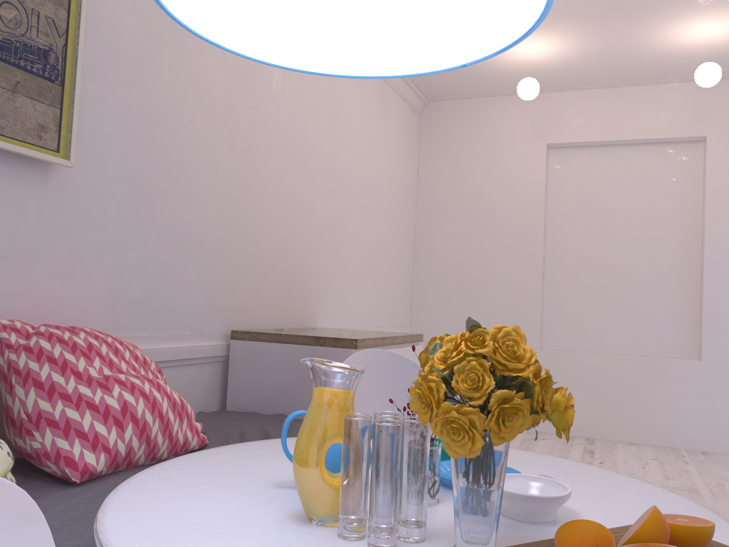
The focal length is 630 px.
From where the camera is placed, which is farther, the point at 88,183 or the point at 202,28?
the point at 88,183

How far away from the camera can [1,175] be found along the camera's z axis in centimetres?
192

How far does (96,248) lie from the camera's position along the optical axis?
7.48 feet

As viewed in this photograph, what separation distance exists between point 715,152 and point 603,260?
46.9 inches

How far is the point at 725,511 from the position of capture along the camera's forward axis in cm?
334

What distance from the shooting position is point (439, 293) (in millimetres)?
5738

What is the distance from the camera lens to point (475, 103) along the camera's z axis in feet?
18.8

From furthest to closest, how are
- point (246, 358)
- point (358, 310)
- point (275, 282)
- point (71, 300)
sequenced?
point (358, 310) > point (275, 282) > point (246, 358) > point (71, 300)

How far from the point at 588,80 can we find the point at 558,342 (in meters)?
2.20

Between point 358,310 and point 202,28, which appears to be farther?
point 358,310

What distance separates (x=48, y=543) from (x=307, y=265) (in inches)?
126

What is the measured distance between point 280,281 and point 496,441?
9.12ft

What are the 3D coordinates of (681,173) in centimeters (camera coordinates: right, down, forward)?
(261, -82, 520)

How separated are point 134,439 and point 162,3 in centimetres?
126

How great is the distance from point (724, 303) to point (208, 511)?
491cm

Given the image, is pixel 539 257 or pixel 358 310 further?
pixel 539 257

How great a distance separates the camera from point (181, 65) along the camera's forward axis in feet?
8.82

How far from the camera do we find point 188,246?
2.77 metres

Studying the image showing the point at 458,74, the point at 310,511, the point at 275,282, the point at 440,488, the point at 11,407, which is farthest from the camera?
the point at 458,74

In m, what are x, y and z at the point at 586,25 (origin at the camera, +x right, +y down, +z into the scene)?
(1.49, -1.65, 4.22)

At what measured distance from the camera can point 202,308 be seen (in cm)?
288

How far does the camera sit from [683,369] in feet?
16.3

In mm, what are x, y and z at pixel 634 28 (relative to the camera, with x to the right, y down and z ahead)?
(1803, -1637, 4214)
